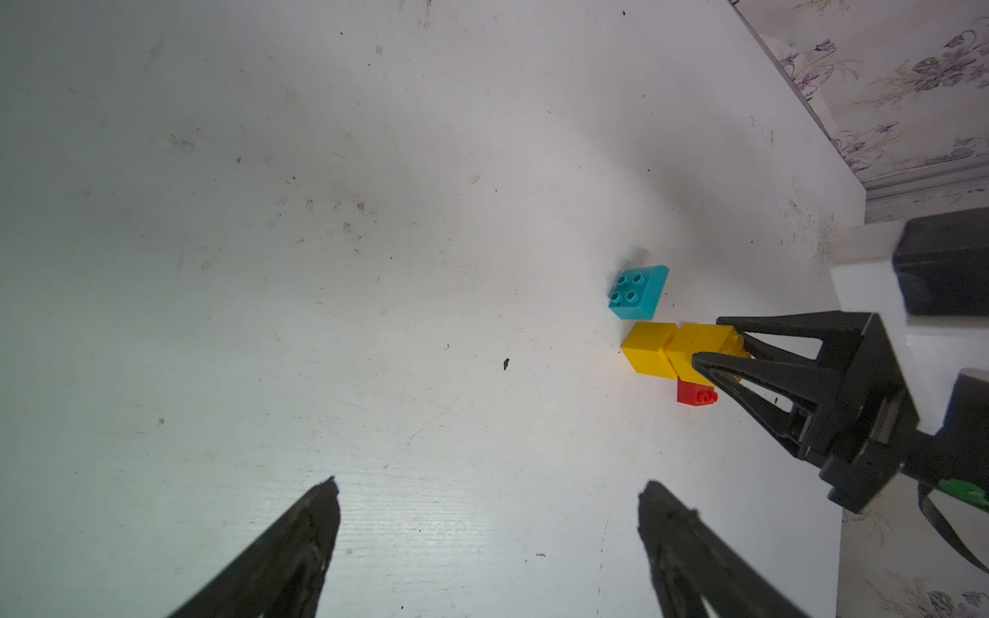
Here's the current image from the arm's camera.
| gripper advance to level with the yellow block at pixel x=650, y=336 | 8 in |
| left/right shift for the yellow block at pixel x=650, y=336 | 6 in right |
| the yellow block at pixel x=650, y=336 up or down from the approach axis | down |
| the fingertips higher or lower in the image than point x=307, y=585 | higher |
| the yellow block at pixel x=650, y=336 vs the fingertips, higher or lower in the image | higher |
